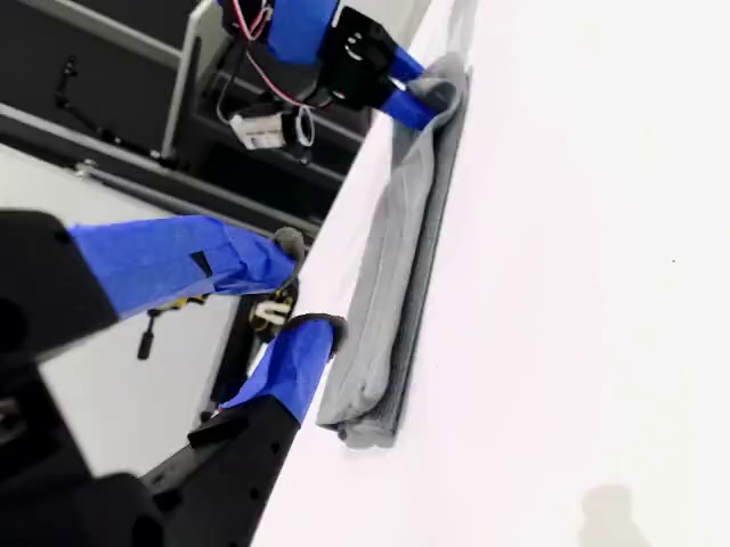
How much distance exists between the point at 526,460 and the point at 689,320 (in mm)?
85

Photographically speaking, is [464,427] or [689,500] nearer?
[689,500]

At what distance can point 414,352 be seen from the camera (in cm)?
33.9

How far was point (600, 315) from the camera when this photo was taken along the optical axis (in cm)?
19.5

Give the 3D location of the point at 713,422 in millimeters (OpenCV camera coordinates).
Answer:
(95, 41, 142)

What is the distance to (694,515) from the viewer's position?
13.7 cm

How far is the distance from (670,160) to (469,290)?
0.430 ft

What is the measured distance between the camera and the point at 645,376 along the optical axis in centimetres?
16.7

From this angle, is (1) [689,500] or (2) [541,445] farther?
(2) [541,445]

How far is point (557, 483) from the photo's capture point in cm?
18.7

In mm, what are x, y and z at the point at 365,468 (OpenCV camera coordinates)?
(-2, 135, 352)

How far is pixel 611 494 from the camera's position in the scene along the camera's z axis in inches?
6.46

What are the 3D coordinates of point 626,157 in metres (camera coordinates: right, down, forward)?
(0.105, -0.046, 0.210)

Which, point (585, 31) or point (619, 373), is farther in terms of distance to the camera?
point (585, 31)

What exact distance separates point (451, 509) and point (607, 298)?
0.124m

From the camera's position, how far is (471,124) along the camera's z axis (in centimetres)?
38.5

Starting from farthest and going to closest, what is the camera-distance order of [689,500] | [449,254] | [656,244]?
[449,254] > [656,244] > [689,500]

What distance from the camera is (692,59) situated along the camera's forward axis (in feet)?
0.637

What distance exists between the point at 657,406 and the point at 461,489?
11.2 cm

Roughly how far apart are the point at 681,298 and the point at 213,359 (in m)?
0.970

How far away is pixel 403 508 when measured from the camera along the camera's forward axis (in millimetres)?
287

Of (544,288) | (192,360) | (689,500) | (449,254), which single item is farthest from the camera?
(192,360)

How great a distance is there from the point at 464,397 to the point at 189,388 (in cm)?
86.0
